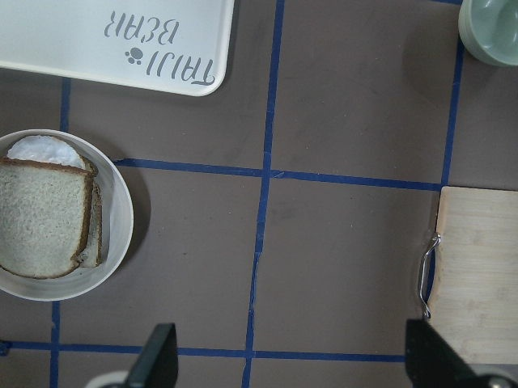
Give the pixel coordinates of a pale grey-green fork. I can't answer that: there isn't a pale grey-green fork in the photo.
Find a plate. Give the pixel, then the depth in inches. (121, 218), 17.7 inches
